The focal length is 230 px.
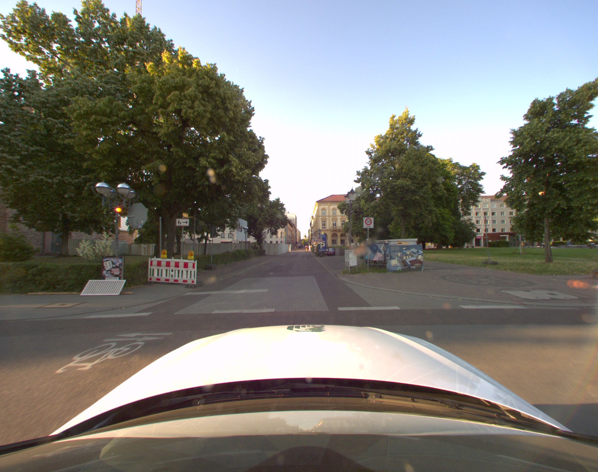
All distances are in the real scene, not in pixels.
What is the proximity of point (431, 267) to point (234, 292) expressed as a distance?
1234 centimetres

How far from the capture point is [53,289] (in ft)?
26.7

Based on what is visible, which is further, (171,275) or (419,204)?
(419,204)

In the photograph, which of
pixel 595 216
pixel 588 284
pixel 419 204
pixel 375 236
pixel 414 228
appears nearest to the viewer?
pixel 588 284

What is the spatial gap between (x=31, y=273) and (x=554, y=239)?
23971 mm

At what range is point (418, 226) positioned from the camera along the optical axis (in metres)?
30.1

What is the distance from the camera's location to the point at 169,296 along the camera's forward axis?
784 cm

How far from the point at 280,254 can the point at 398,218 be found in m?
20.0

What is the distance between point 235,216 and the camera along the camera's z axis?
65.8 ft

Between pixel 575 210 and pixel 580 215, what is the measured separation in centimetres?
50

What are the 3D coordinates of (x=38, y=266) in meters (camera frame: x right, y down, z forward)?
(-8.94, 1.05, 8.08)

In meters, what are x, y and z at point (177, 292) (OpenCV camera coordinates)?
(-4.42, 2.03, 8.46)

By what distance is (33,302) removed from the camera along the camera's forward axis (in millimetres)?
6897

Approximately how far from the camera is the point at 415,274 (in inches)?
444

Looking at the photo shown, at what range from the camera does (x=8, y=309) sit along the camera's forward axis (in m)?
6.35

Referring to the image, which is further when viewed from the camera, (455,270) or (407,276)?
(455,270)

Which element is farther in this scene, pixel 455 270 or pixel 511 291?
pixel 455 270

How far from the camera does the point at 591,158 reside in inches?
408

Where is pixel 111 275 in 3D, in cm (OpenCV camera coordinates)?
(-645, 133, 808)

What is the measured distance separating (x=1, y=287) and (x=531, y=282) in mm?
18863

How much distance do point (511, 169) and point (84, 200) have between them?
25.6 metres

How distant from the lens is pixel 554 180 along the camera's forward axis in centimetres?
1197

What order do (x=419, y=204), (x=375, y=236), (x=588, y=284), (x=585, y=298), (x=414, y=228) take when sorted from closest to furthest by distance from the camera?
(x=585, y=298)
(x=588, y=284)
(x=419, y=204)
(x=414, y=228)
(x=375, y=236)
